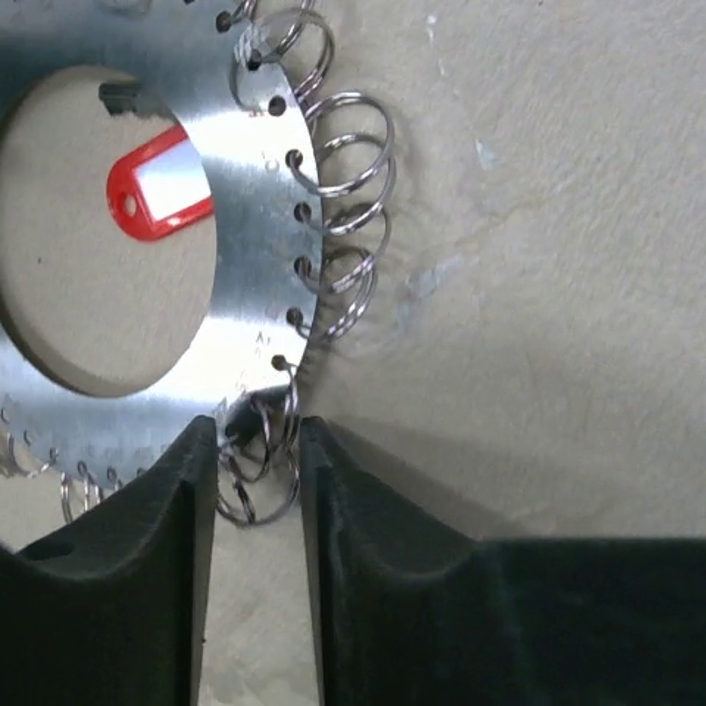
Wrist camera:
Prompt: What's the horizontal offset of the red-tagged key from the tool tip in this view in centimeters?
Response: left 2.4 cm

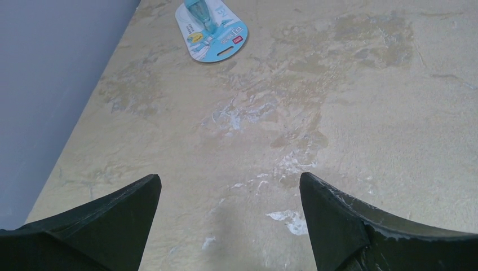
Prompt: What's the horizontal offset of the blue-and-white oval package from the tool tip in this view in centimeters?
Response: left 3.6 cm

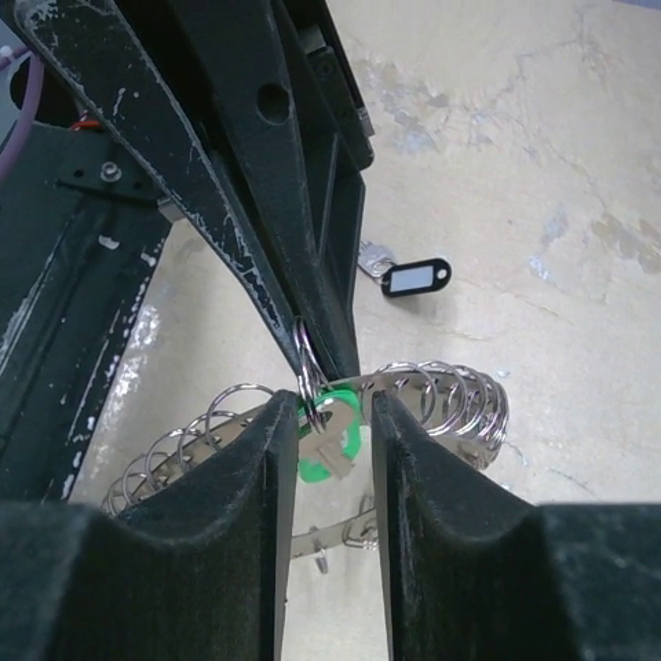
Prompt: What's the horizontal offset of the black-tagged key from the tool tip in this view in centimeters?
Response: right 4.6 cm

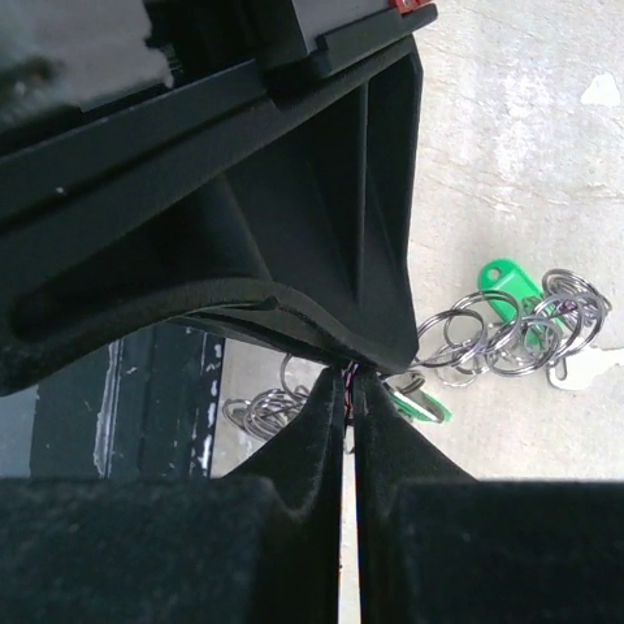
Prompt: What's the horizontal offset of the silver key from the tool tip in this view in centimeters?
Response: right 11.1 cm

